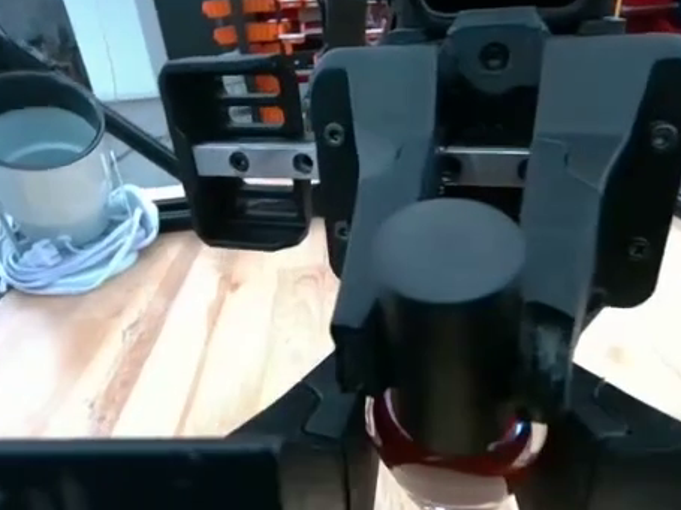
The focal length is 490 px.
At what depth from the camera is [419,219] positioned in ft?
0.208

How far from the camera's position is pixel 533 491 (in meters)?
0.075

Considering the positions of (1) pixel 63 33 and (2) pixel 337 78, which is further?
(1) pixel 63 33

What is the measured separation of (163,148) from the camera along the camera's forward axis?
567mm

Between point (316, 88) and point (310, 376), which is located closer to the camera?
point (310, 376)

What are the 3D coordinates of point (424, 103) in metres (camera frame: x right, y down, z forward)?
(0.017, -0.030, 0.096)

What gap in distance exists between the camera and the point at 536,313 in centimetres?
6.5

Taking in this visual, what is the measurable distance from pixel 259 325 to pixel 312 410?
13.90 inches

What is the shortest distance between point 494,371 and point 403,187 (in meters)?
0.036

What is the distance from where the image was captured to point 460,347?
0.186 feet

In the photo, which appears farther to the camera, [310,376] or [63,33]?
[63,33]

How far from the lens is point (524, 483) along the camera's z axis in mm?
77

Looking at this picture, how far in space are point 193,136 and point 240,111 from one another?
1.6 cm

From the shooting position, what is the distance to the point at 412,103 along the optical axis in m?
0.097

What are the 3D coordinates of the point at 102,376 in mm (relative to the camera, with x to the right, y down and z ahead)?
(-175, 90, 376)

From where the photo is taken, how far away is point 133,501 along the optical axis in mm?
38

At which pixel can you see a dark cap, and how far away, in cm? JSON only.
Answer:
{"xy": [451, 323], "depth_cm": 5.4}

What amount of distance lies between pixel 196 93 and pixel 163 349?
29.6 centimetres
